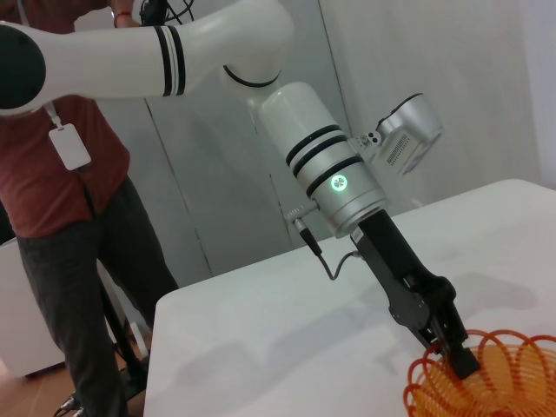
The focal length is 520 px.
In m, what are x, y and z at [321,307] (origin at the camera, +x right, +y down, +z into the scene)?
(0.047, 0.121, 0.656)

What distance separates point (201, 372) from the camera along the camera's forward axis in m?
0.588

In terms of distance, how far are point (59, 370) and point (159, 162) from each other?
3.210ft

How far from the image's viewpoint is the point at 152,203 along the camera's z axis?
88.85 inches

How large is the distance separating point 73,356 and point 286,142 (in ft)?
3.418

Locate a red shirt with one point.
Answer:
(61,174)

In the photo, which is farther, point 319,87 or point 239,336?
point 319,87

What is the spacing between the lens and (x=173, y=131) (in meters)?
2.143

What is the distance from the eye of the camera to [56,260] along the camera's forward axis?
3.902 feet

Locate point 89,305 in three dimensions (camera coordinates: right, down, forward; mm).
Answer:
(-464, 227, 1260)

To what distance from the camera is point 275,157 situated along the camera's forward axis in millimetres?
2193

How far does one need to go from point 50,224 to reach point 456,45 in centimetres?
94.2

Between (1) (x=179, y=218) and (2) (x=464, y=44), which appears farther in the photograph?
(1) (x=179, y=218)

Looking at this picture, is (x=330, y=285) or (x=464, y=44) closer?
(x=330, y=285)

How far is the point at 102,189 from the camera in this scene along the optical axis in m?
1.253

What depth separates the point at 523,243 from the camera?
0.679 m

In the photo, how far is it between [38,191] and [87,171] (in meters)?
0.119

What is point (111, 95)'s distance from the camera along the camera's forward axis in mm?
452
